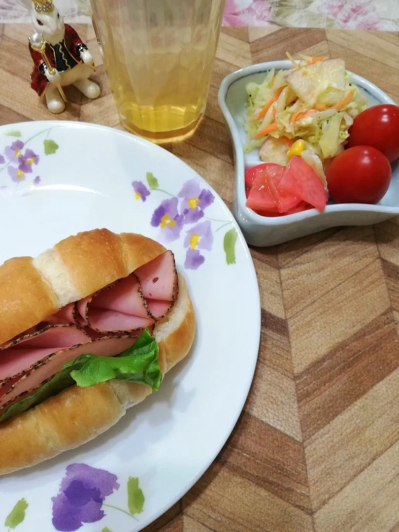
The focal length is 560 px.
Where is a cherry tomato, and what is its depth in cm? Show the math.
Position in the image: (358, 175)
Edge pixels: (327, 186), (390, 165)
Span in pixels = sqrt((390 - 327)**2 + (186 - 165)**2) = 66 px
Actual span ~ 2.9 cm
Distance = focal length * actual span / span in pixels = 560 * 2.9 / 66 = 24.6 cm
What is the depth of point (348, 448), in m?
0.224
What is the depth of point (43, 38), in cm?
24.9
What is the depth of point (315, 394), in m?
0.232
